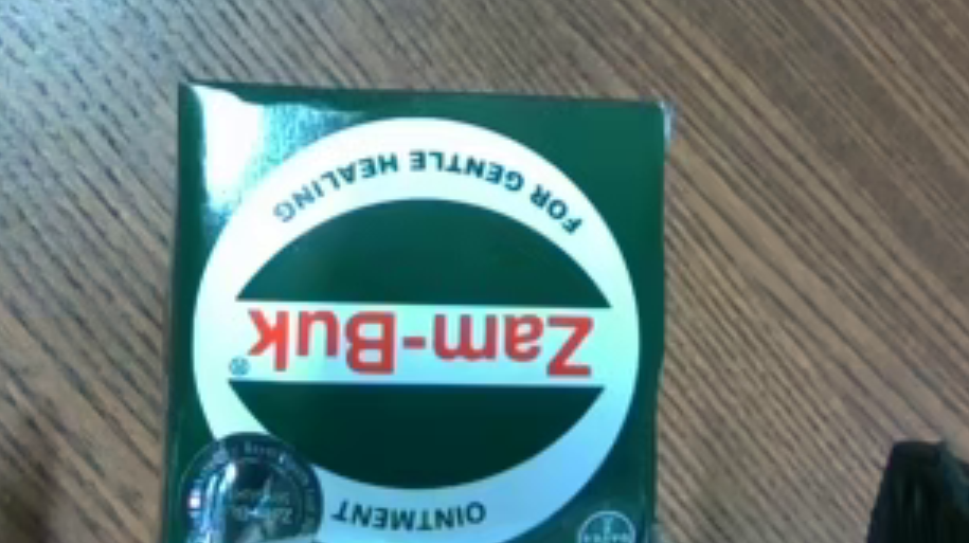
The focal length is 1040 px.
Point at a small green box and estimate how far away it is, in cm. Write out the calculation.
Location: (424, 268)
Opposite edges: (173, 331), (662, 346)
Span in pixels = √((662 − 173)² + (346 − 331)²) = 489 px
Real span ≈ 6.3 cm
Distance from the camera = focal length × real span / span in pixels = 1040 × 6.3 / 489 = 13.4 cm
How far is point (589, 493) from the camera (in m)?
0.133
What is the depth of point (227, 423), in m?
0.128
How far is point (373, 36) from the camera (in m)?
0.160
